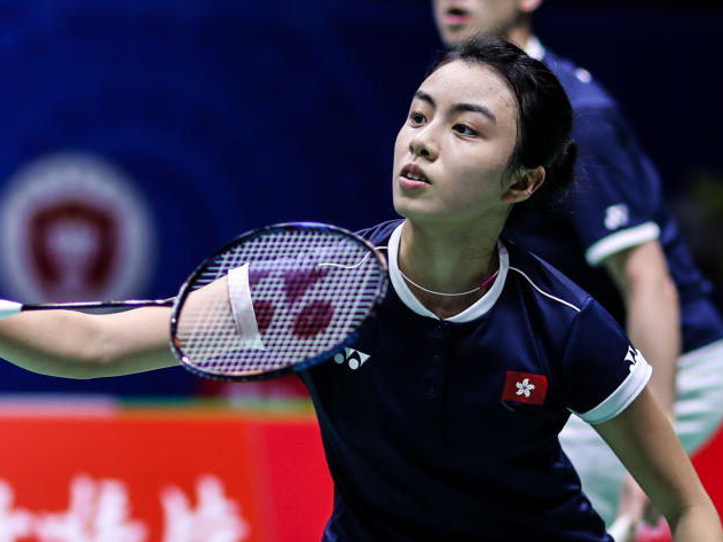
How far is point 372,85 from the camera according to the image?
1673 centimetres

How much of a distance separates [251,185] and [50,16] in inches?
59.2

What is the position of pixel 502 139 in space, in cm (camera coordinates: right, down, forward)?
(24, -23, 491)

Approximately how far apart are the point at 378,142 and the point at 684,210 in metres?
2.12

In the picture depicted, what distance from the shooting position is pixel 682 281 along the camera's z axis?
24.8 feet

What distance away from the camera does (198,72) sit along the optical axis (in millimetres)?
16536

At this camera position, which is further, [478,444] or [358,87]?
[358,87]

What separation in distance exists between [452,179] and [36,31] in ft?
38.5

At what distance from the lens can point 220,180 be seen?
16.5 meters

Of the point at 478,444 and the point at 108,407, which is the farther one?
the point at 108,407

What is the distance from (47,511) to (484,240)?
5.19 meters

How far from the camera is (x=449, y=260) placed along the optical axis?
4.99m

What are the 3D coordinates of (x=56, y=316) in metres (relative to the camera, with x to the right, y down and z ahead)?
(-0.53, 0.08, 4.99)

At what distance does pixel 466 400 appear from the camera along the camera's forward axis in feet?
16.0

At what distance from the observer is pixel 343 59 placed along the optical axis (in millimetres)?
16633

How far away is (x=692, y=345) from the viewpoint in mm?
7579

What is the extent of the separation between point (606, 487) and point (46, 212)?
9.69 meters

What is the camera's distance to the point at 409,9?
16.8 metres

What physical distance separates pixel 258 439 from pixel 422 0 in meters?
6.94

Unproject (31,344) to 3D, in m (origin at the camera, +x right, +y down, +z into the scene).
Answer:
(-0.56, 0.13, 4.90)
